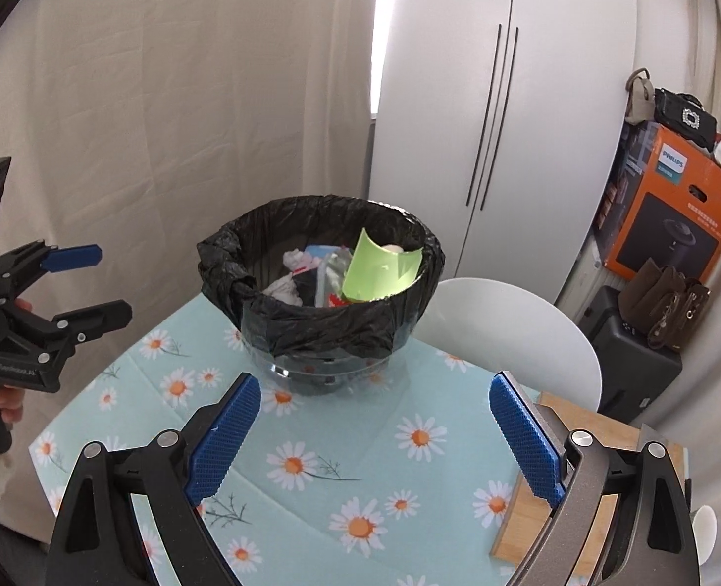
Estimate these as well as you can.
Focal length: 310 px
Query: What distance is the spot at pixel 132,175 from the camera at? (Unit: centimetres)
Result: 46.3 cm
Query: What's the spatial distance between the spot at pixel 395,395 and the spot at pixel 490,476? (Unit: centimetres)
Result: 16.8 cm
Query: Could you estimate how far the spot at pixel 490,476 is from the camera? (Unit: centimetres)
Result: 29.5 cm
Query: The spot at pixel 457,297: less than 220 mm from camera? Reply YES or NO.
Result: NO
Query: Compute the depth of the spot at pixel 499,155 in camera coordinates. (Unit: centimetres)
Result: 100.1 cm
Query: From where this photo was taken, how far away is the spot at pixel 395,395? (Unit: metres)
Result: 0.389 m
